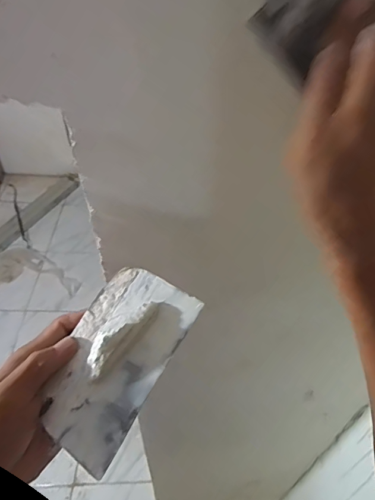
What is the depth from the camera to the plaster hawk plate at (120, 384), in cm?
31.9
